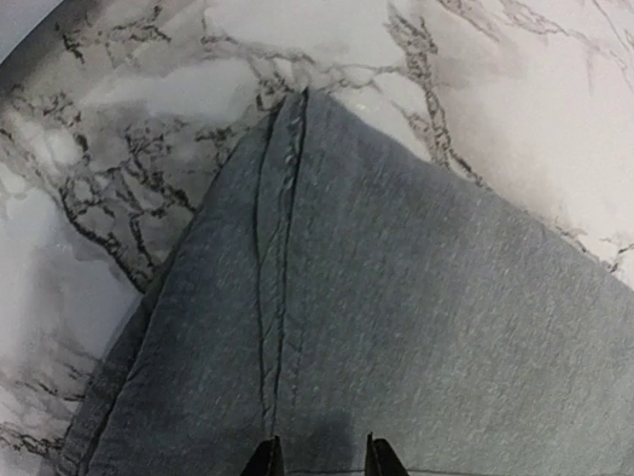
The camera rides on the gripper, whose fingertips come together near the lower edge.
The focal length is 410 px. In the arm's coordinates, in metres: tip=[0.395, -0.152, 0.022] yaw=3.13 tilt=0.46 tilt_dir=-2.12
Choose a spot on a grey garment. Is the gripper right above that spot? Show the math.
Grey garment: at (349, 292)
Where the gripper would land: (312, 434)
Gap right in the picture ≈ 0.012 m
Gap up in the picture ≈ 0.040 m
Picture right, in the arm's axes = (cos(yaw), sin(yaw)) = (cos(3.13), sin(3.13)) = (-1.000, 0.012)
Picture up, in the arm's axes = (-sin(yaw), cos(yaw)) = (-0.012, -1.000)
Move = gap right × picture right + gap up × picture up = 0.012 × (-1.000, 0.012) + 0.040 × (-0.012, -1.000) = (-0.012, -0.040) m
Target = tip + move = (0.395, -0.152) + (-0.012, -0.040) = (0.383, -0.192) m
Distance to move = √((-0.012)² + (-0.040)²) = 0.042 m
Lined up (within 0.02 m)? 0.042 ≥ 0.02, so no
